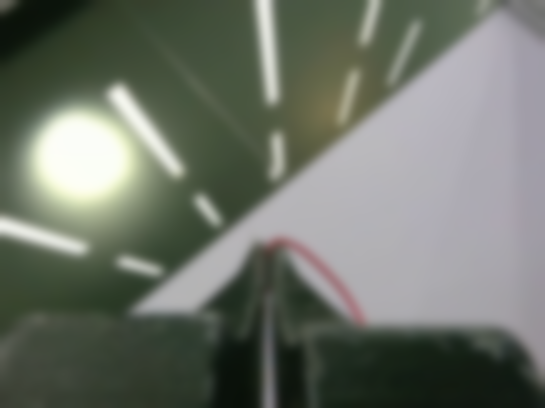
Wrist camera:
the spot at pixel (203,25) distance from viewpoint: 107 centimeters.
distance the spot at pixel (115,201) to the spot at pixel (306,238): 56 centimeters.
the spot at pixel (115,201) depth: 100 centimeters.
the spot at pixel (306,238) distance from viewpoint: 75 centimeters.
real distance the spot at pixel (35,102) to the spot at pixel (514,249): 126 centimeters.
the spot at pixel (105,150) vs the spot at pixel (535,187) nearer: The spot at pixel (535,187).
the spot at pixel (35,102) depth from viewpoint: 105 centimeters.
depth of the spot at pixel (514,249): 72 centimeters.
